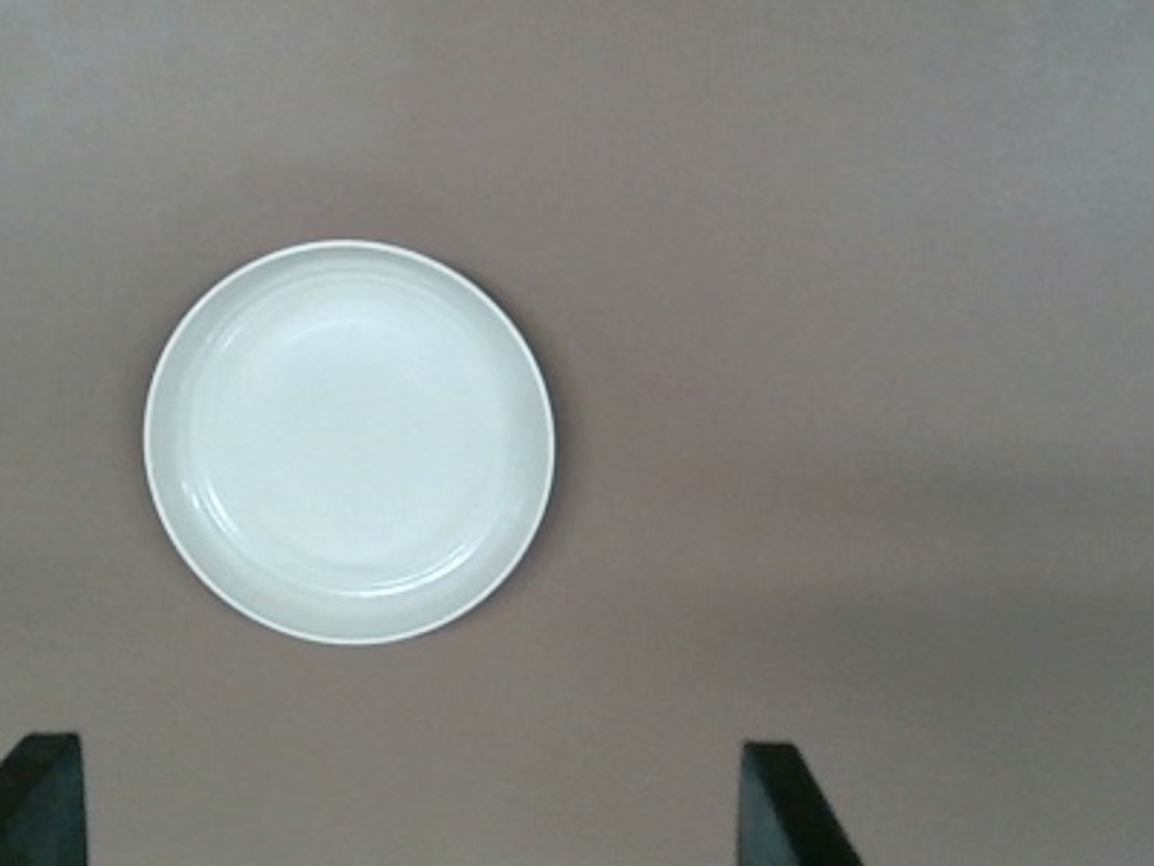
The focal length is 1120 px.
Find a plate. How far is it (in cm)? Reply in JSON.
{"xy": [350, 411], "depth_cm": 55.7}
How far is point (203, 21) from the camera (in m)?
0.536
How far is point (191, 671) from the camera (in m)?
0.585
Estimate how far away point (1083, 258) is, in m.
0.540
